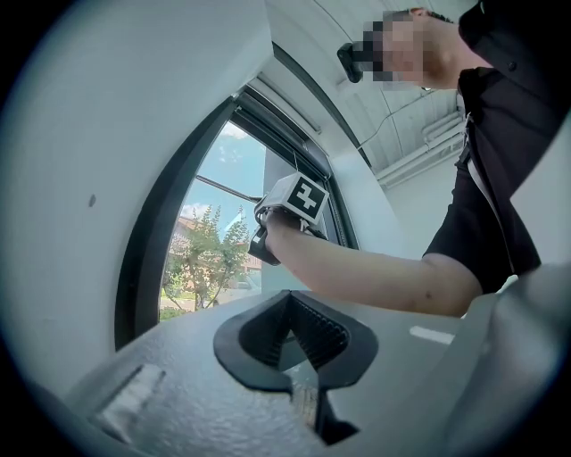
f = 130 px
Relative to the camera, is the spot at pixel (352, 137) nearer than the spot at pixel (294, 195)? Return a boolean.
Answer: false
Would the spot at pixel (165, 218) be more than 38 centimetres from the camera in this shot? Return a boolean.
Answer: false
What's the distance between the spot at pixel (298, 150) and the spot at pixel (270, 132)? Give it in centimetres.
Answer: 17.6 centimetres
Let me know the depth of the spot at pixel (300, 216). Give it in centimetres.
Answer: 20.1 centimetres
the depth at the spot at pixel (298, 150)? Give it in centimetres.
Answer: 66.0 centimetres
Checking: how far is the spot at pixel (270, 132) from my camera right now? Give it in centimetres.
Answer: 55.2 centimetres
